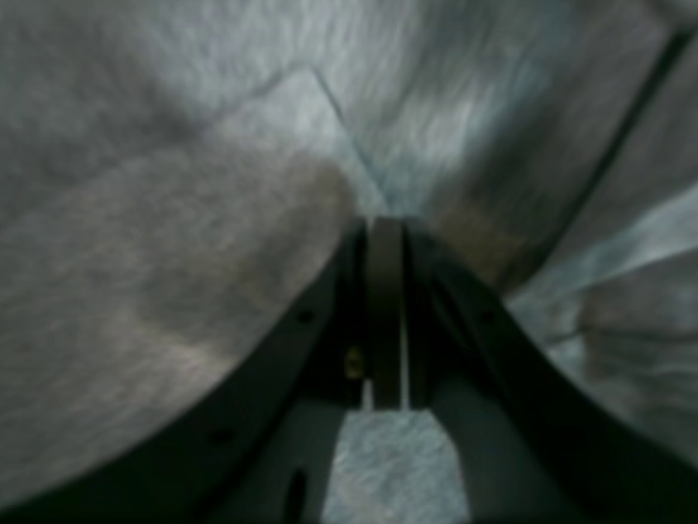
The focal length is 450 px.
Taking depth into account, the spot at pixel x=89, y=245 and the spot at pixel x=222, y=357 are 5 cm apart.
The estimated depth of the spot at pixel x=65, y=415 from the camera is 14 cm.
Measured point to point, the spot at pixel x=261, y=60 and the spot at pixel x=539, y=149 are 9 cm apart.
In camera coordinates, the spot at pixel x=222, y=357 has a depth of 14 cm.
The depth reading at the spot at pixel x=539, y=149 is 14 cm.
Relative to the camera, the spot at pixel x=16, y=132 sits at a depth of 14 cm.
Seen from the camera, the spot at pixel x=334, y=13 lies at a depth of 14 cm.
